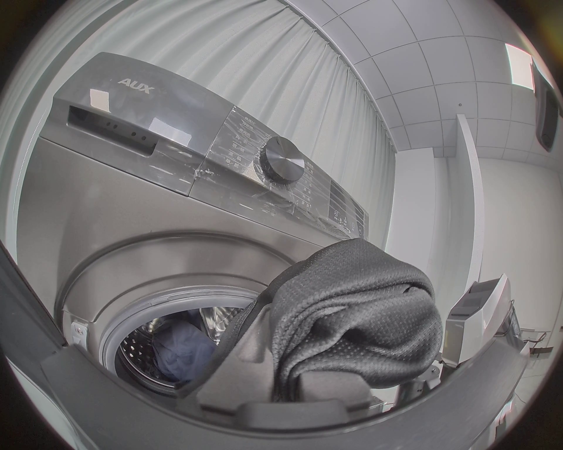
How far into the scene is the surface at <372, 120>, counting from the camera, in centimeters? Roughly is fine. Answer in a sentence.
From the viewpoint of this photo, the surface at <372, 120> is 168 centimeters away.
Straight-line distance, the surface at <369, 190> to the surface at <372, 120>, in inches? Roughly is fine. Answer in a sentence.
Measured point to point, the surface at <369, 190> and the surface at <372, 120> are 43 inches apart.
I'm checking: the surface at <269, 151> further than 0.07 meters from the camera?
yes
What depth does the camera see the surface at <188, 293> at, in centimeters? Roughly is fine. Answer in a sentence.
Seen from the camera, the surface at <188, 293> lies at a depth of 14 centimeters.
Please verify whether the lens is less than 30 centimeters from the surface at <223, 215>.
yes
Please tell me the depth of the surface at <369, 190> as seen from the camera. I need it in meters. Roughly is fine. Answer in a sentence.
The camera sees the surface at <369, 190> at a depth of 1.61 meters.
